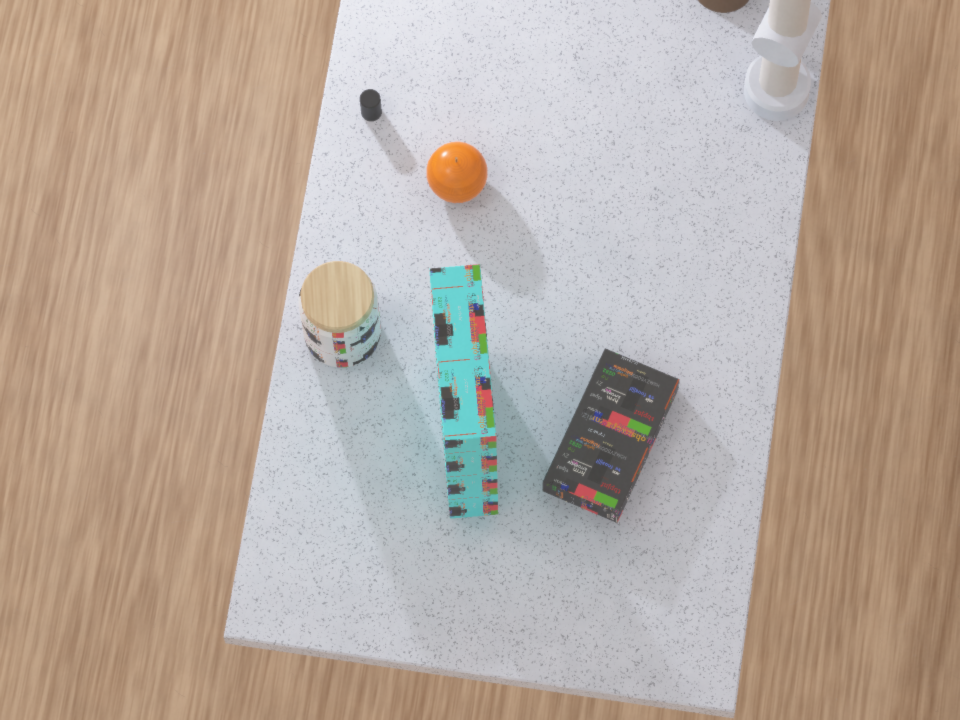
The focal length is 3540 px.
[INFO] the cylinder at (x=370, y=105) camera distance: 4.00 m
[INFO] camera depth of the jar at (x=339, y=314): 3.83 m
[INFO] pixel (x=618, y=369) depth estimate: 3.90 m
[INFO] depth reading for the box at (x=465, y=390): 3.64 m
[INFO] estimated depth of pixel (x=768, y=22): 3.86 m
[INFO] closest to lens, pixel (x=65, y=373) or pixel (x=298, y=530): Pixel (x=298, y=530)
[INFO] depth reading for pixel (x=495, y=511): 3.87 m
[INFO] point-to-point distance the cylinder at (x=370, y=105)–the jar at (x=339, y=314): 0.29 m
